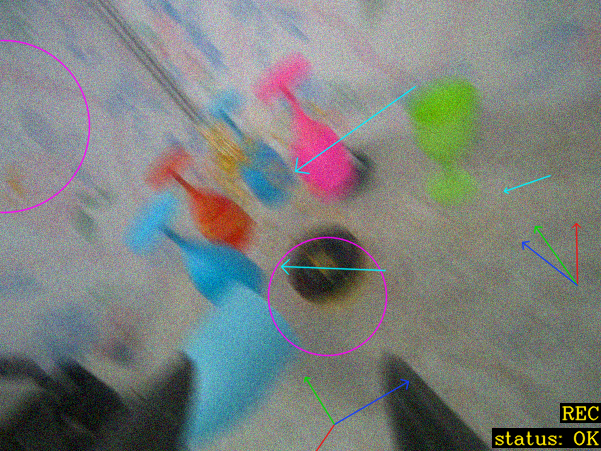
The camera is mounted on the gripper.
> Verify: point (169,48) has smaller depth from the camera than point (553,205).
no
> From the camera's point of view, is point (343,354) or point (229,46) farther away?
point (229,46)
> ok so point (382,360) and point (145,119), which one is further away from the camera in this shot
point (145,119)
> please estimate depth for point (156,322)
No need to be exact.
approx. 68 centimetres
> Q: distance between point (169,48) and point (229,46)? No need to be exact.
approx. 20 centimetres
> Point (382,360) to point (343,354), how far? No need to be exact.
approx. 6 centimetres
